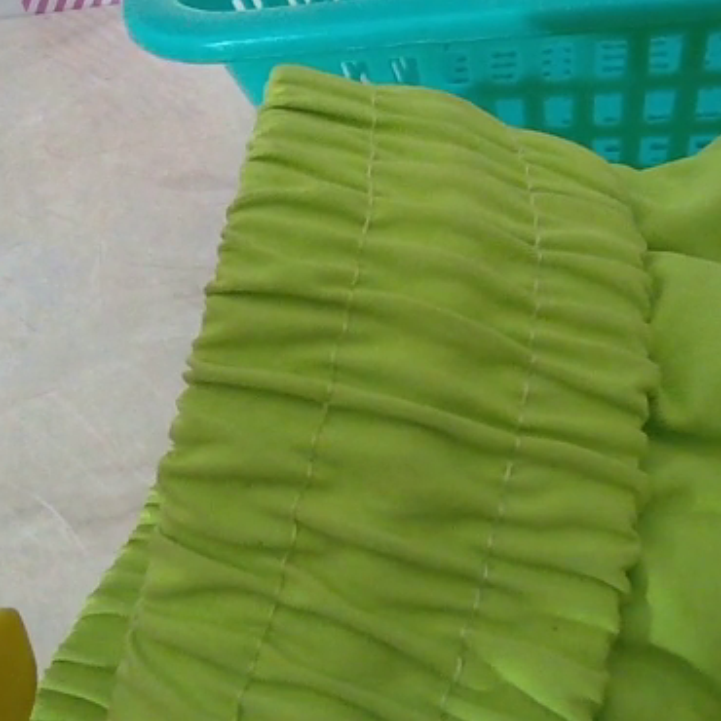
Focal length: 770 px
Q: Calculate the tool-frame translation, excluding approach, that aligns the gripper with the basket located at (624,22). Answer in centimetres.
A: right: 3.4 and up: 6.7
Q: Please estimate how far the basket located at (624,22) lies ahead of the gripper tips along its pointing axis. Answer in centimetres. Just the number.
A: 6.5
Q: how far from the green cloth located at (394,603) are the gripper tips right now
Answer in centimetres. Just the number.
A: 2.3
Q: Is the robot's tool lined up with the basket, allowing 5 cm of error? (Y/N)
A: N.
